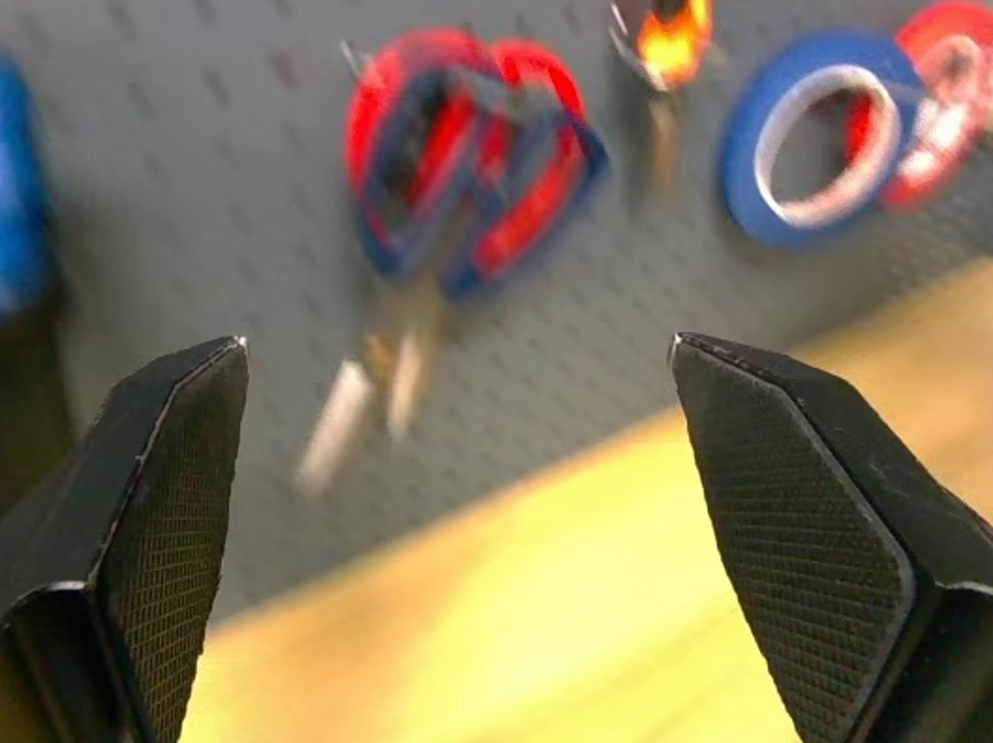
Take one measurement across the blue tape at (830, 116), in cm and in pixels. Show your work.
Real size ~ 11.6 cm
Edges: (751, 236), (884, 36)
Size in the image = sqrt((884 - 751)**2 + (236 - 36)**2) = 240 px
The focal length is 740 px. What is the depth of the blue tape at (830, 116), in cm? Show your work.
Distance = focal length * real size / size in the image = 740 * 11.6 / 240 = 35.8 cm
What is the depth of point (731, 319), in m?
0.45
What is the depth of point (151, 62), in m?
0.24
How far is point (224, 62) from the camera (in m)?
0.25
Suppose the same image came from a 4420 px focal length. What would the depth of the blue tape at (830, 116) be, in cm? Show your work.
Distance = focal length * real size / size in the image = 4420 * 11.6 / 240 = 213.6 cm
